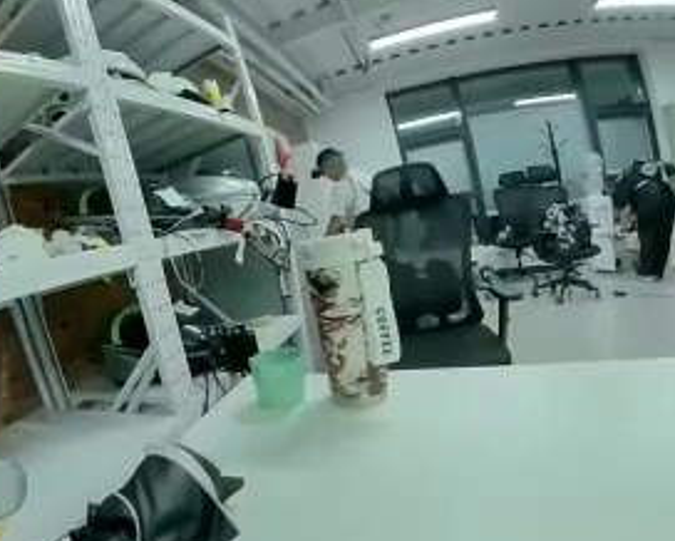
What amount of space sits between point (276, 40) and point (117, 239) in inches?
133.39

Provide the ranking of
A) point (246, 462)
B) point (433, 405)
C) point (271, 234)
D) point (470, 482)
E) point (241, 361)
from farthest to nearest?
1. point (271, 234)
2. point (241, 361)
3. point (433, 405)
4. point (246, 462)
5. point (470, 482)

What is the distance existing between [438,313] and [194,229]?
126.1cm

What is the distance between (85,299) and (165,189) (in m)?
0.638

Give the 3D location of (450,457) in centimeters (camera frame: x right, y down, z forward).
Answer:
(10.9, 15.5, 32.7)

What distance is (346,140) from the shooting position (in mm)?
5482

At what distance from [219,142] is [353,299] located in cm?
152.2

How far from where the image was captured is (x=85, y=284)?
1.300 meters

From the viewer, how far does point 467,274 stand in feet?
6.077

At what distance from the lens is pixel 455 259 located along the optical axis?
185.7cm

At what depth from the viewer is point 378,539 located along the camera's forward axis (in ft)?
0.773

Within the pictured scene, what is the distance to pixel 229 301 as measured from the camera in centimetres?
188.7

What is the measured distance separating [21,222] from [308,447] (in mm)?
1334

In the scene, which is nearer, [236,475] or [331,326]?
[236,475]

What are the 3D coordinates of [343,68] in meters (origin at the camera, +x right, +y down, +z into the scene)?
(0.226, -2.586, 5.051)

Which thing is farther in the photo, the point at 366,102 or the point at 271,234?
the point at 366,102

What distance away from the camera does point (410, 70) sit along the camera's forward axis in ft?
17.235

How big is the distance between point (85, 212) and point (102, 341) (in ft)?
1.394

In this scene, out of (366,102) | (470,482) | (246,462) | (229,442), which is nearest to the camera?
(470,482)

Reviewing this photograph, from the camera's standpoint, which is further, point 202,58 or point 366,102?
point 366,102

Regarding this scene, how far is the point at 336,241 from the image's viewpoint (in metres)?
0.411

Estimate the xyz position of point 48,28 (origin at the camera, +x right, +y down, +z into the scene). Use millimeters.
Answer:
(-845, -906, 975)

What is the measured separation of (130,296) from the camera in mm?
1534
